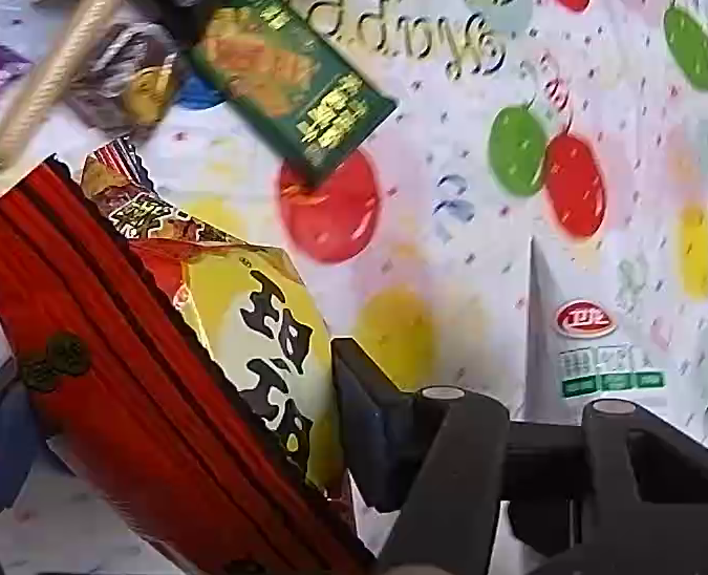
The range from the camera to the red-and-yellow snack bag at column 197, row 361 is 111 mm.
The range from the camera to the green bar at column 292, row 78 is 293 mm.
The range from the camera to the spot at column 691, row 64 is 416 mm.
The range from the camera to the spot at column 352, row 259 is 308 mm.
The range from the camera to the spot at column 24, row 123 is 251 mm.
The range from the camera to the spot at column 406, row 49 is 332 mm.
